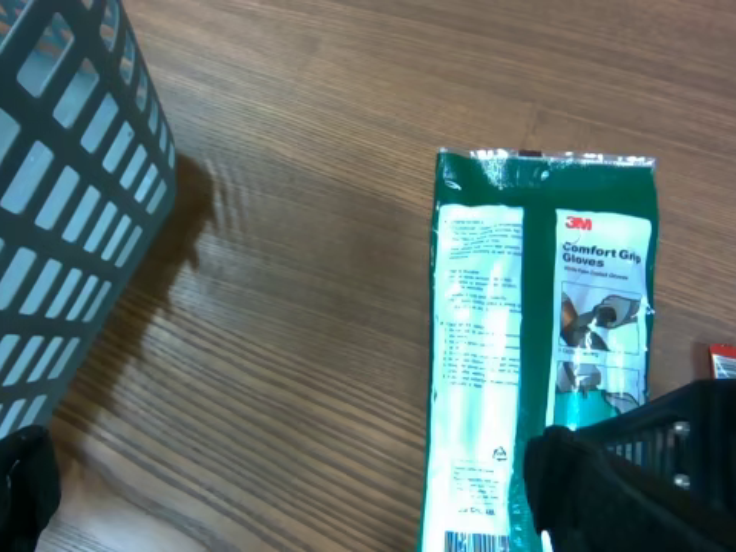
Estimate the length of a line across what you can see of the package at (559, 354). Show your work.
Real size ≈ 12.5 cm
Edge pixels: (431, 349), (647, 358)
Size in pixels = √((647 − 431)² + (358 − 349)²) = 216 px
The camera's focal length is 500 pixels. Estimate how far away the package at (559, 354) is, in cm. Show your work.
Depth = focal length × real size ÷ size in pixels = 500 × 12.5 ÷ 216 = 28.9 cm
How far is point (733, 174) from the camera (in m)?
0.325
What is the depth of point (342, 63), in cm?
36.3
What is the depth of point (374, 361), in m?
0.317
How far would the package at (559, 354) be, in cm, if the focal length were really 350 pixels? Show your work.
Depth = focal length × real size ÷ size in pixels = 350 × 12.5 ÷ 216 = 20.3 cm
